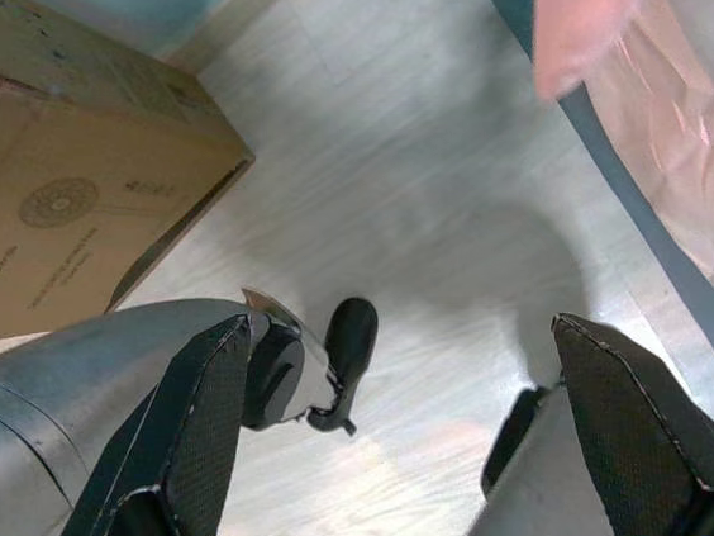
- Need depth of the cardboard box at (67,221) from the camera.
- 61.0 cm
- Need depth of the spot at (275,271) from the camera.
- 77.6 cm
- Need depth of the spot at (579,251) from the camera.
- 63.0 cm
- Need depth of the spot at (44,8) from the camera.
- 56.9 cm
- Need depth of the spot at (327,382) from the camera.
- 59.5 cm
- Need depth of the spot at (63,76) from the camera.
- 50.5 cm
